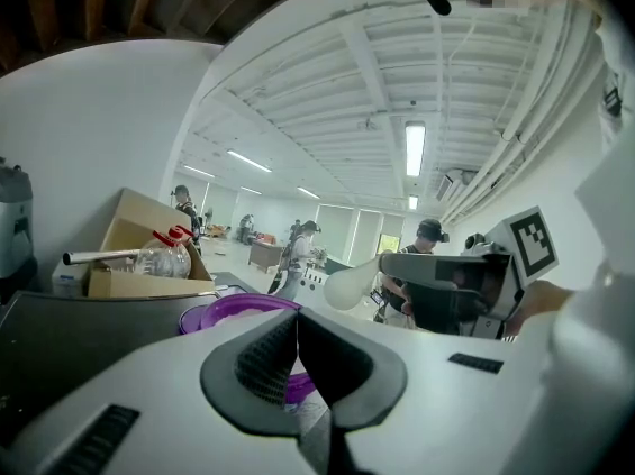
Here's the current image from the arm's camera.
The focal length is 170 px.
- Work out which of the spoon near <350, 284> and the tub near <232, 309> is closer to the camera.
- Closer: the spoon
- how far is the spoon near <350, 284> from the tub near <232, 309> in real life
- Roughly 17 cm.
